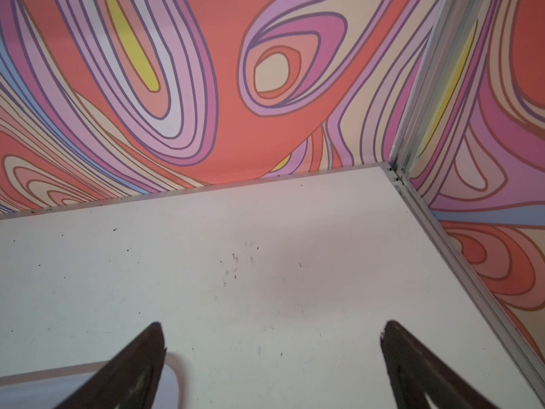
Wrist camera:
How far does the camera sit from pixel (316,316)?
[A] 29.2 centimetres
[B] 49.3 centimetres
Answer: A
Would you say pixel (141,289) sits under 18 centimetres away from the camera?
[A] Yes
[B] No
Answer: B
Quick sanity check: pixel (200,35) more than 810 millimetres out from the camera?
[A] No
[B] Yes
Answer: A
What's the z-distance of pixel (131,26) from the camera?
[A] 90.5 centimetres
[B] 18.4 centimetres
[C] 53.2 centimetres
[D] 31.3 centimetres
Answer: D
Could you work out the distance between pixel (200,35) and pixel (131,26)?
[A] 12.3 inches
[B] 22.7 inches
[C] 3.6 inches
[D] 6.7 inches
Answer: C
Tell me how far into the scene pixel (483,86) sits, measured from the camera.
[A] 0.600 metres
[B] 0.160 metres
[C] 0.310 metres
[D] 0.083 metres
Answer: C
